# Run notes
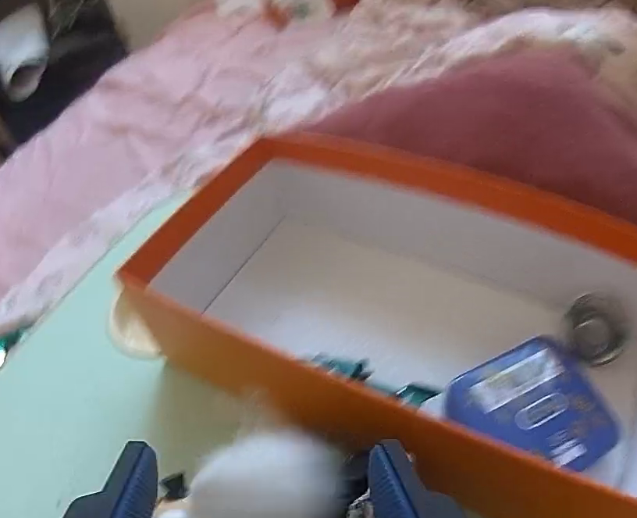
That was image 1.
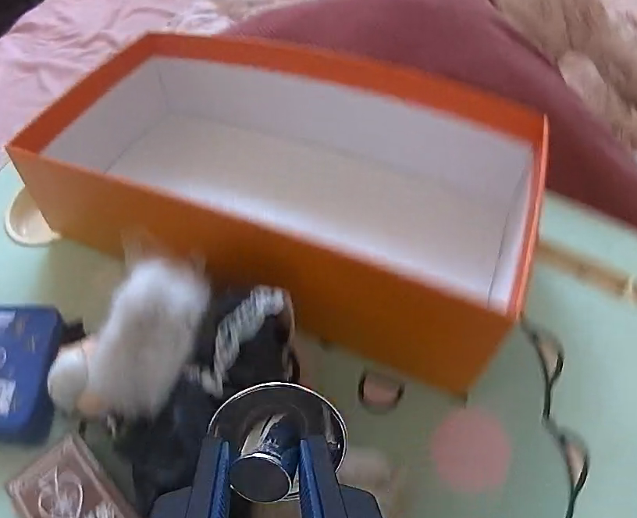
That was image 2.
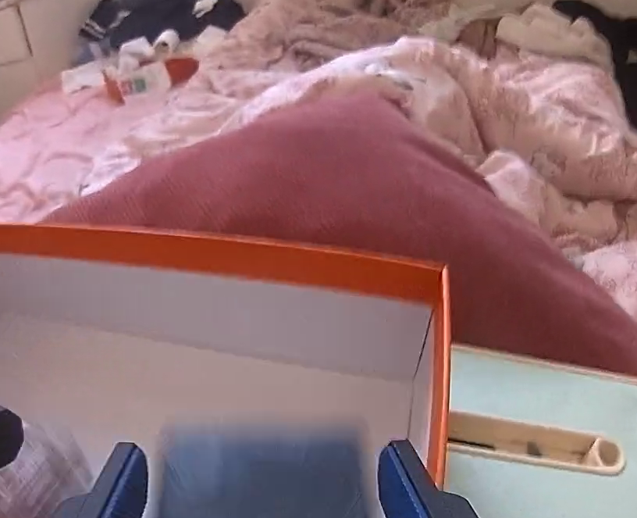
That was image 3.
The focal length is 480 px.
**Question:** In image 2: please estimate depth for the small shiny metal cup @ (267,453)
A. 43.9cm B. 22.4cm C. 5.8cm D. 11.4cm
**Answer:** D

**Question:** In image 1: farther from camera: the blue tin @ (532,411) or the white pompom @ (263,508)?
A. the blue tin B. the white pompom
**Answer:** A

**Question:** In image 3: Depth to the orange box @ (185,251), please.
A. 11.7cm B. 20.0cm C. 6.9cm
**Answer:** B

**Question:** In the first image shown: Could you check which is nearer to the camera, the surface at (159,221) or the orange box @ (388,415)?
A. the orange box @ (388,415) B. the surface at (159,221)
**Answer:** A

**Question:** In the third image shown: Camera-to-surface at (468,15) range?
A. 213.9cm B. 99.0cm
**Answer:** B

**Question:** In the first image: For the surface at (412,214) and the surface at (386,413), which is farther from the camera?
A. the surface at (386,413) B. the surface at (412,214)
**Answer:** B

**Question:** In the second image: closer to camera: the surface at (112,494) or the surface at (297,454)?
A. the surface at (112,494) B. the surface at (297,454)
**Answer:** B

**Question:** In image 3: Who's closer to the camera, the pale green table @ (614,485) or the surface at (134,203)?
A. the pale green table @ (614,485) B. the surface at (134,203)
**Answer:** A

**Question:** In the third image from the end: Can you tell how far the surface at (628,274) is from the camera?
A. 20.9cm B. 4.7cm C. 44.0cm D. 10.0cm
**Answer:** A

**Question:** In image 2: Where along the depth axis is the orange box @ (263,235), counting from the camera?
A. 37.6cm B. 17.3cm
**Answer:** B

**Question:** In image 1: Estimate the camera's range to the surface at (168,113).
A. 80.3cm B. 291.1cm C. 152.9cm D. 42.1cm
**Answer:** A

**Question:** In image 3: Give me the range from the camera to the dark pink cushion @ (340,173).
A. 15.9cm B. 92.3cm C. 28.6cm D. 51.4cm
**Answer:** C

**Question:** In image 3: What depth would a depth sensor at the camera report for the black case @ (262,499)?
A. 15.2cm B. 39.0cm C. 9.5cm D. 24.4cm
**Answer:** C

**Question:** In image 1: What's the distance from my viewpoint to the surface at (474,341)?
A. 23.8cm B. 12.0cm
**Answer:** A

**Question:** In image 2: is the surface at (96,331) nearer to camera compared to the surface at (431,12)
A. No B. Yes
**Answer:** B

